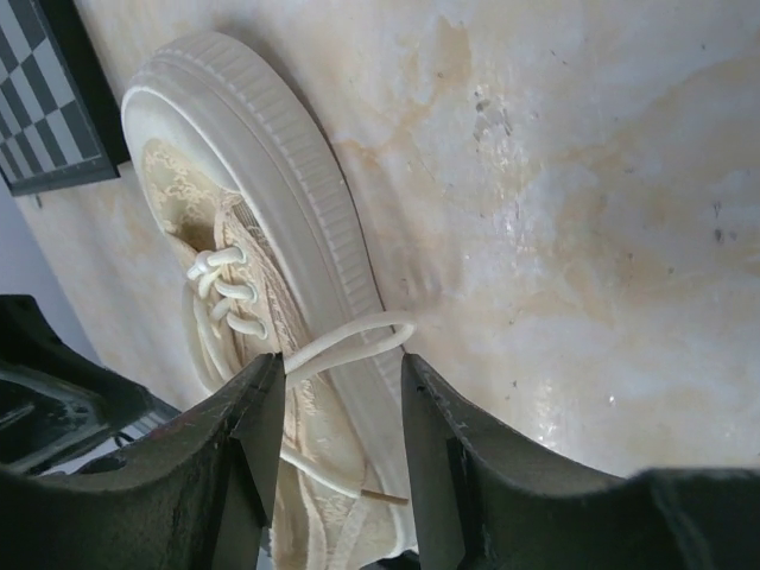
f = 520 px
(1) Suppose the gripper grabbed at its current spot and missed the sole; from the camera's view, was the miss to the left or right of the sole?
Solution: right
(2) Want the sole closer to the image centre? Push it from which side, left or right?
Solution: left
